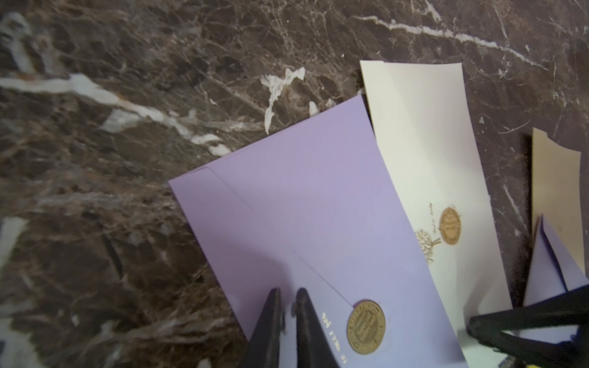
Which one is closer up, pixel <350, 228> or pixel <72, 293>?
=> pixel <72, 293>
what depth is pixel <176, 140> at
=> 8.8 cm
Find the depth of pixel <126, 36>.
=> 8.4 cm
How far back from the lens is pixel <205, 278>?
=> 8.8 cm
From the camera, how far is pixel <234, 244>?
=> 9.3 cm
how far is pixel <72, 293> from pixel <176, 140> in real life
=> 6.2 cm
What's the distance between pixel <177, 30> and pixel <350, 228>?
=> 12.3 cm
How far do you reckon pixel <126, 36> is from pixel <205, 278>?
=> 10.0 cm
